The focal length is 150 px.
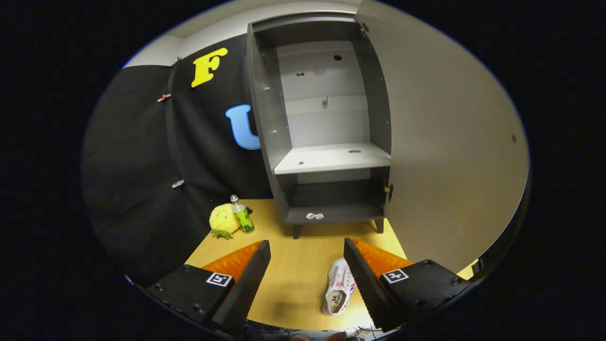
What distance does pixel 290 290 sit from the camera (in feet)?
1.133

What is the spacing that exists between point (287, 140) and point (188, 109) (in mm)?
692

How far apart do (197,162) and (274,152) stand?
66.9 cm

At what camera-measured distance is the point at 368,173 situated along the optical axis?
67.2cm

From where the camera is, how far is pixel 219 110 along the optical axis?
66.6 cm

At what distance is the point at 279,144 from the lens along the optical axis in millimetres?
481

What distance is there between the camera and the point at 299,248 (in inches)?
20.30

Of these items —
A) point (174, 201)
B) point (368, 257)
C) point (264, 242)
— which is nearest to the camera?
point (368, 257)

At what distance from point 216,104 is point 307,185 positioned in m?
0.699

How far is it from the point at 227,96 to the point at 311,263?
0.940 metres

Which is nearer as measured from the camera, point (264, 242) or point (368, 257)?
point (368, 257)

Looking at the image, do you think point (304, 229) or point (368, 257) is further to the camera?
point (304, 229)

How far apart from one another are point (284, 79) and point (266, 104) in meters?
0.284

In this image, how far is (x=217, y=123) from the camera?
0.697m

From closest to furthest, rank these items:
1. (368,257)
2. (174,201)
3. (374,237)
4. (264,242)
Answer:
(368,257)
(264,242)
(374,237)
(174,201)

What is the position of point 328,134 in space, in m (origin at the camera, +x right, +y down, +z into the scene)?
(0.093, -0.204, 0.631)

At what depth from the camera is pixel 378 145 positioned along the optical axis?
511 millimetres

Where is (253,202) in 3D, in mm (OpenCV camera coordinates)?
(-315, 174, 866)

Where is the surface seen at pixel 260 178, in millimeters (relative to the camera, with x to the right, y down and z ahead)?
(-257, 10, 837)

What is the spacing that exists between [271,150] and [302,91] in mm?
355

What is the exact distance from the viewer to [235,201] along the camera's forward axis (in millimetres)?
550

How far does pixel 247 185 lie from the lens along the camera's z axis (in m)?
0.856
